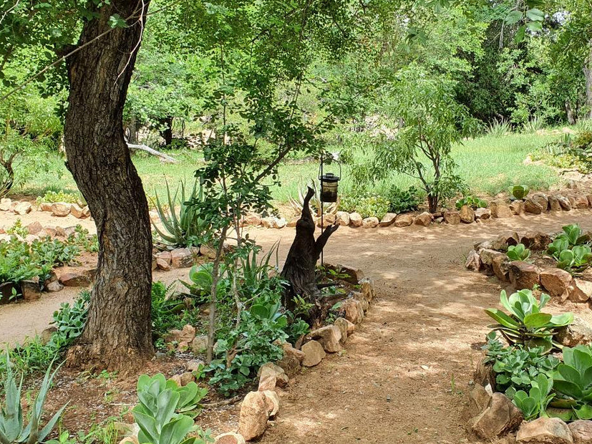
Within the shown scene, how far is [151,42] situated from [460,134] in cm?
437

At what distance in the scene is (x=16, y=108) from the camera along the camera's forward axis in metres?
8.69

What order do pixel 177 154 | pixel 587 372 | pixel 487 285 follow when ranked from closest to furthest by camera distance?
pixel 587 372 < pixel 487 285 < pixel 177 154

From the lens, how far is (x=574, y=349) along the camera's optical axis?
3108 mm

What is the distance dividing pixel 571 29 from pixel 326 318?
12.2 ft

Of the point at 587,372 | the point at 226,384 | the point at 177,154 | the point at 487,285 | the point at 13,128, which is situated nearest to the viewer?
the point at 587,372

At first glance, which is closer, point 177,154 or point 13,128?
point 13,128

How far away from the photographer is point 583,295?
4603mm

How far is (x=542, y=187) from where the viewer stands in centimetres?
878

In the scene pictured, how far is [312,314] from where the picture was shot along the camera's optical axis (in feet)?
15.0

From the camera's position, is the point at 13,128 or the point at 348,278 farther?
the point at 13,128

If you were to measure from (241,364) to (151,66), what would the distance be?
798cm

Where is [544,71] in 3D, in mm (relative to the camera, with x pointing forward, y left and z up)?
(15539, -6825, 4116)

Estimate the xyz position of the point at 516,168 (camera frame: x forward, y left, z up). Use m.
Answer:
(10.22, -3.91, 0.94)

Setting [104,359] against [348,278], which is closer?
[104,359]

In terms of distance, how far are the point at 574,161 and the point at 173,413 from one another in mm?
8074

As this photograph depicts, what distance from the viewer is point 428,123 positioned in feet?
24.9

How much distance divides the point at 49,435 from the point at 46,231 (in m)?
5.08

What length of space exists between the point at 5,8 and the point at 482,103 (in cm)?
1679

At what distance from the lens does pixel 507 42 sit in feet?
63.2

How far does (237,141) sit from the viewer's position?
4.16 metres

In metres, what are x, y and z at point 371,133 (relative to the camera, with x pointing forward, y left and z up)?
(8.94, -1.15, 1.35)

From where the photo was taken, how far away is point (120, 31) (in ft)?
12.7
